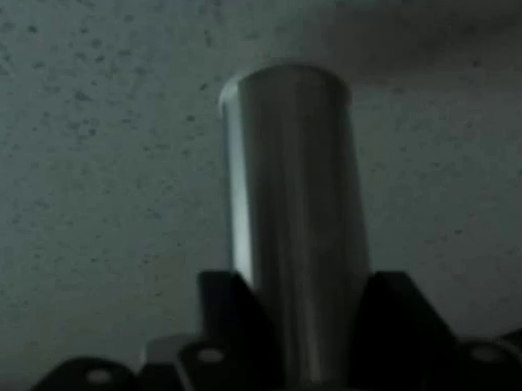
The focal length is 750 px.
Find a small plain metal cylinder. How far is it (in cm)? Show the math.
Position in the image: (294, 185)
Endpoints: (233, 231), (363, 220)
Size in pixels = √((363 − 233)² + (231 − 220)²) = 130 px
True size ≈ 2.9 cm
Depth = focal length × true size / size in pixels = 750 × 2.9 / 130 = 16.7 cm
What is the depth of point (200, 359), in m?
0.125
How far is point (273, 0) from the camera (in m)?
0.179
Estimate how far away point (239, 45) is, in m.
0.194
